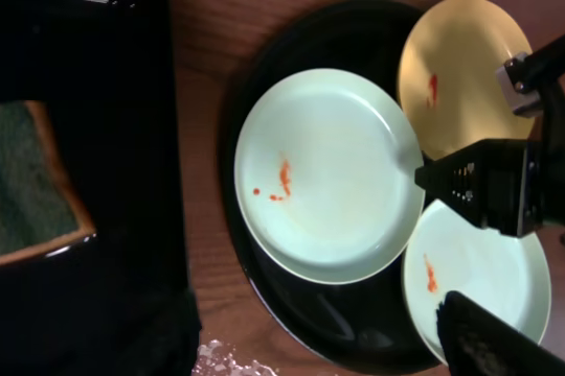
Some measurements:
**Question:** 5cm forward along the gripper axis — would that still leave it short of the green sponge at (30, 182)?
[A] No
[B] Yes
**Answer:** [B]

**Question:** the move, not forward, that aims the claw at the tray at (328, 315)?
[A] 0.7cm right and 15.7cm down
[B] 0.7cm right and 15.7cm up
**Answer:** [A]

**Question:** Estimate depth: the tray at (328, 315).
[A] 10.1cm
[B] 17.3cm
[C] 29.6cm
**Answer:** [C]

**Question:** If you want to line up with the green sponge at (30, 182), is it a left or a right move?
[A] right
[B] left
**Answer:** [B]

